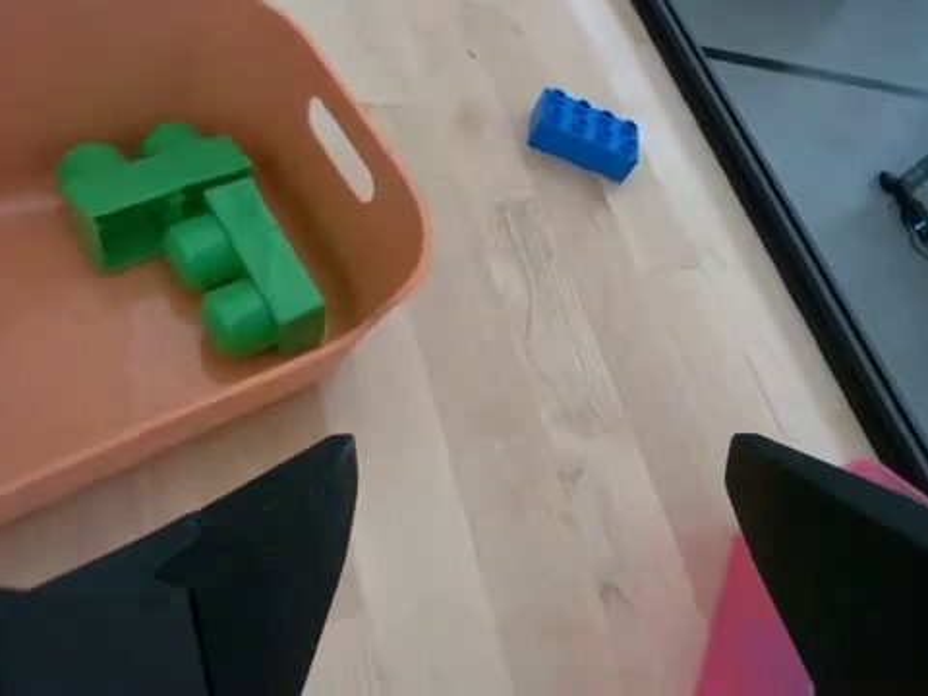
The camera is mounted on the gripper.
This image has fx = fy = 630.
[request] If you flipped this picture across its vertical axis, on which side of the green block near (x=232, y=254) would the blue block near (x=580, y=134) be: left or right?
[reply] Left
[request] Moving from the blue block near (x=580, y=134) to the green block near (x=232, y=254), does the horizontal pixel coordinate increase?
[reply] No
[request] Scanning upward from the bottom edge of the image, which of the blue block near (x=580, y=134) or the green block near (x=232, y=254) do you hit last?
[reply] The blue block
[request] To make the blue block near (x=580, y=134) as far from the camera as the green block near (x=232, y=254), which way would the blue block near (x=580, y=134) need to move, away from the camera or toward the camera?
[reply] Toward the camera
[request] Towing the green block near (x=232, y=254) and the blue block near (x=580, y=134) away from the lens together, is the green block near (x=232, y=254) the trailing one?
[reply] Yes
